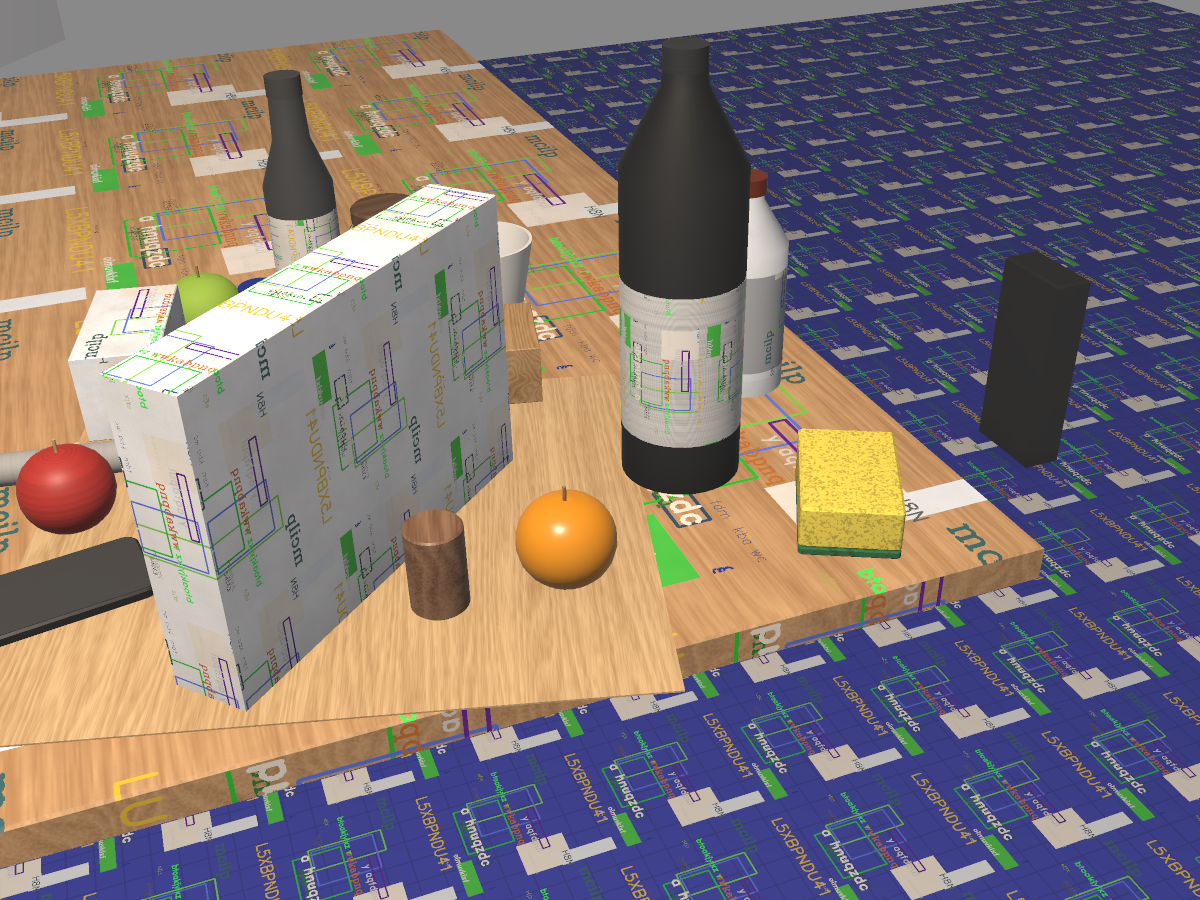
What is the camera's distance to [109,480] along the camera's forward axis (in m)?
0.902

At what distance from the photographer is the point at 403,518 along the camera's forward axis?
861 millimetres

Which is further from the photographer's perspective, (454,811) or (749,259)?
(454,811)

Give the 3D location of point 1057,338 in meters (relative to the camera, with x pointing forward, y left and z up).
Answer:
(2.465, -0.871, 0.212)

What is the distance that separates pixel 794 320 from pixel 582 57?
2565 millimetres

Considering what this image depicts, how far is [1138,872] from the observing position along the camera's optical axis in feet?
5.741

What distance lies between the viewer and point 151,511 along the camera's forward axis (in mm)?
700

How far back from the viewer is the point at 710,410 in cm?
90.6

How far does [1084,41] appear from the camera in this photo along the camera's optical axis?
5.401 metres

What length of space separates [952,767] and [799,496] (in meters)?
1.193

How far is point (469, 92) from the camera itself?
5.980ft

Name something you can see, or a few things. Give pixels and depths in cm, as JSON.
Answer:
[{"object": "sponge", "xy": [849, 494], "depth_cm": 86.8}, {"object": "box", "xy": [313, 435], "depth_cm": 75.1}]

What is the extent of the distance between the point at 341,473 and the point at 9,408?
1.449 ft

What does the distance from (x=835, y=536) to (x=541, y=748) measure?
120.3 centimetres

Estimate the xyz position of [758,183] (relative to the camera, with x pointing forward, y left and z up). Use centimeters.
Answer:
(98.6, -12.1, 20.3)

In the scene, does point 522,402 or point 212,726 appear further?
point 522,402

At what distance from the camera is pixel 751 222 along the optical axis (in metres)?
0.996

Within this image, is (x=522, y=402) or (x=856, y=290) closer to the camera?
(x=522, y=402)
